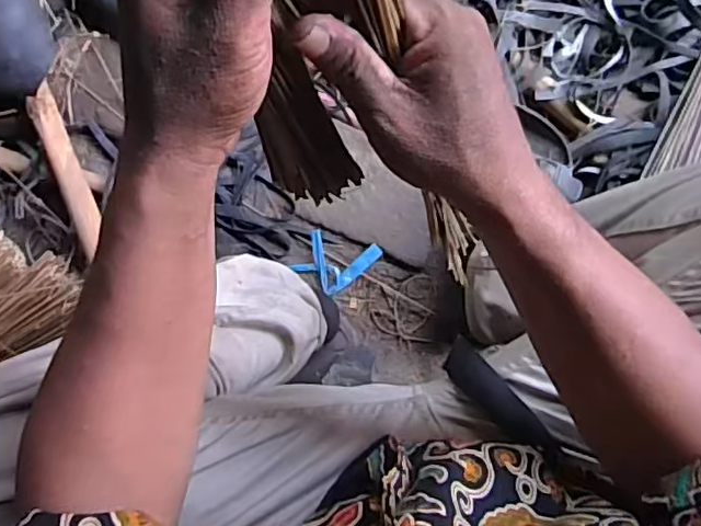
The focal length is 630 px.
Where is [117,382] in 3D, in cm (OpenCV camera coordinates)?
(-11.7, 6.0, 31.5)

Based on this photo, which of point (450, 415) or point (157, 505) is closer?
point (157, 505)

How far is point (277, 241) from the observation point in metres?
0.75

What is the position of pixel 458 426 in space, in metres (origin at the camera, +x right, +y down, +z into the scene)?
(0.083, 0.126, 0.488)

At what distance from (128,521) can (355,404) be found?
219mm

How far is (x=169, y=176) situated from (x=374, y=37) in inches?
4.42

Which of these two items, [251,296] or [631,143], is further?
[631,143]

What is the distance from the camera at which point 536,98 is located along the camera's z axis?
80.8cm

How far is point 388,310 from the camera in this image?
75.9 centimetres

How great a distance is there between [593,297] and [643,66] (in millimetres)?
600

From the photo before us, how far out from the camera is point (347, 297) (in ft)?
2.47

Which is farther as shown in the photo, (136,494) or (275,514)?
(275,514)

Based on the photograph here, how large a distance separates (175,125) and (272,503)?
1.029 ft

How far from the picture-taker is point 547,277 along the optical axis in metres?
0.32

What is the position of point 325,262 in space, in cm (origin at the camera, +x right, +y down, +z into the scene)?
(-2.9, -0.1, 74.6)

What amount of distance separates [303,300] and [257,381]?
0.336 feet

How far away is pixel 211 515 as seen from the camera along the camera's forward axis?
454 mm

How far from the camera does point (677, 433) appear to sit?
330 mm

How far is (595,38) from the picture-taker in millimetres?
820

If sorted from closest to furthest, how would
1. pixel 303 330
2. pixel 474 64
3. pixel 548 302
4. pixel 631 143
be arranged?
pixel 474 64, pixel 548 302, pixel 303 330, pixel 631 143

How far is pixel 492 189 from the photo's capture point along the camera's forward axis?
1.004 ft

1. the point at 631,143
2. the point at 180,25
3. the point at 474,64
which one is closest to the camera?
the point at 180,25

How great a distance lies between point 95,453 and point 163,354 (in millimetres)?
61
